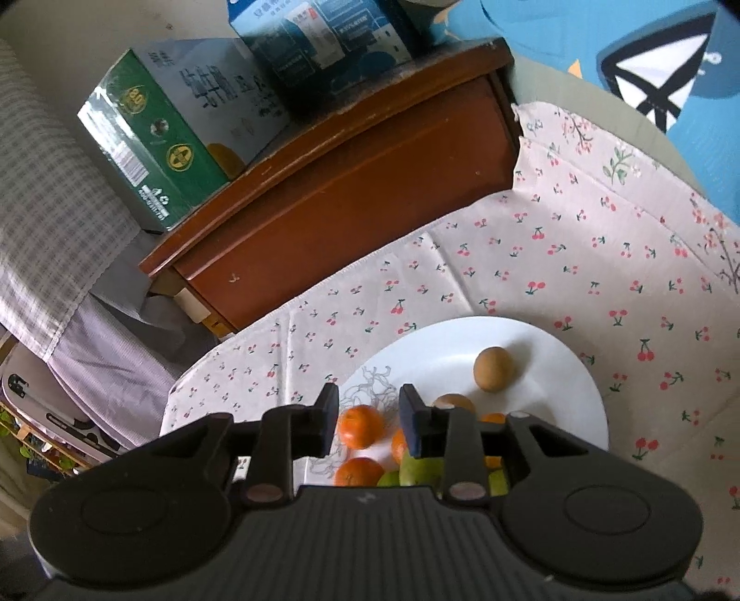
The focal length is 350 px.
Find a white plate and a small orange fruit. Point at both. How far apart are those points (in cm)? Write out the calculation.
White plate: pixel (553, 387), depth ~ 18.3 cm
Small orange fruit: pixel (360, 426), depth ~ 21.8 cm
Gap in the image plane ~ 12.1 cm
Depth gap = 21.8 - 18.3 = 3.5 cm
Straight-line distance = sqrt(gap in the image plane**2 + depth gap**2) = sqrt(12.1**2 + 3.5**2) = 12.6 cm
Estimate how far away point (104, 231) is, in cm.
50.6
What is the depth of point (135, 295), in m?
0.53
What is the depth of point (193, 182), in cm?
30.9
